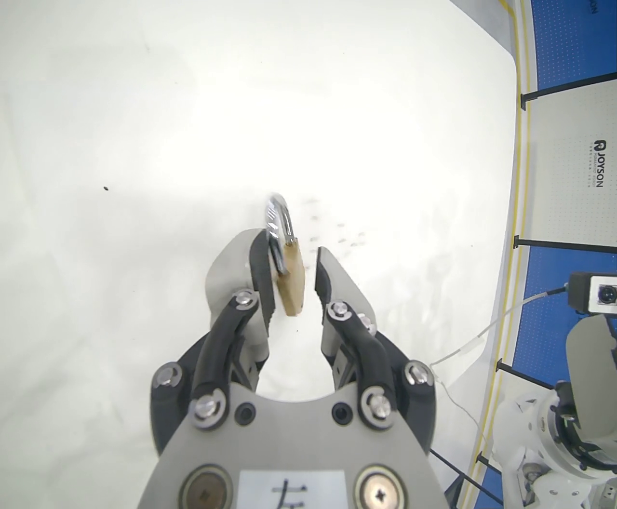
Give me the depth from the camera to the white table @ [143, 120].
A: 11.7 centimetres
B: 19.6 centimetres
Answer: A
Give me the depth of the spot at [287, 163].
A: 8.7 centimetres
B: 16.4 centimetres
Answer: B
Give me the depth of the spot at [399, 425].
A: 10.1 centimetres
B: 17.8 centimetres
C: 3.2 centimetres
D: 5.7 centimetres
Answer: D
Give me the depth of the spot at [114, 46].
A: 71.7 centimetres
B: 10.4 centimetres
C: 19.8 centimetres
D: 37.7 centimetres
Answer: B
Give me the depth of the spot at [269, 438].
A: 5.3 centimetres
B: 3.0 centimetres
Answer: A
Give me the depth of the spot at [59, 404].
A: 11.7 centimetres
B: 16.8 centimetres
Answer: A
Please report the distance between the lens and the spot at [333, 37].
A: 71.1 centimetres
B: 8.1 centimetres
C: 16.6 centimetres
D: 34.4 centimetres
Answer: C
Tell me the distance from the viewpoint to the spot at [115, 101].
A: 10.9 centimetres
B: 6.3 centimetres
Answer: A
